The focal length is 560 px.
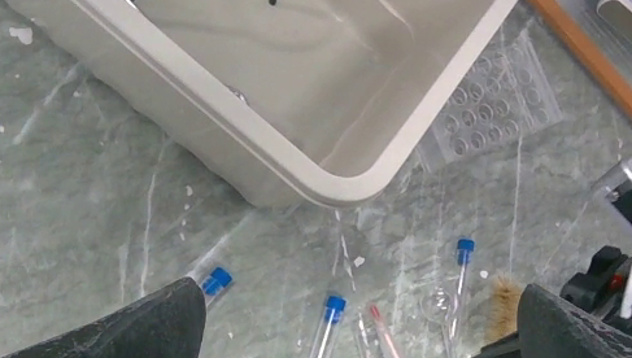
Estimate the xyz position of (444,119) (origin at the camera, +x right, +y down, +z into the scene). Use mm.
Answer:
(107, -49, 459)

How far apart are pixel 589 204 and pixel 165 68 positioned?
417 millimetres

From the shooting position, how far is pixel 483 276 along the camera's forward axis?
442 millimetres

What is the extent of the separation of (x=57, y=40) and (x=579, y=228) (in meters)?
0.44

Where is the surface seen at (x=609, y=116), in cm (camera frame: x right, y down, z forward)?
(29.6, -6.5, 54.1)

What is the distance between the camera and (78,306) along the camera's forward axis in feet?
1.12

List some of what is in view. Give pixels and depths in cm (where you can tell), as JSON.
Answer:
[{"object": "table", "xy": [0, 170], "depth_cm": 34.6}, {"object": "clear rack", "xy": [493, 104]}]

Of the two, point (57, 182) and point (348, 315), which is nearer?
point (57, 182)

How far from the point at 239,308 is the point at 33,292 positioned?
118 millimetres

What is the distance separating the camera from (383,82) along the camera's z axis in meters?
0.44

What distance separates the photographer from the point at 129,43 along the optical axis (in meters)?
0.24

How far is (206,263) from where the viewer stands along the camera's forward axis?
0.37m

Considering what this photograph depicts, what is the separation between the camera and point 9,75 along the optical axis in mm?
362

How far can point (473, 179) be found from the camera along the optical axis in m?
0.46

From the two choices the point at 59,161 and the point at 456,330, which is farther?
the point at 456,330

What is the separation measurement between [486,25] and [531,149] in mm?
215

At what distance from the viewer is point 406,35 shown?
42.3 centimetres

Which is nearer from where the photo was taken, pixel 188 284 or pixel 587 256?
pixel 188 284
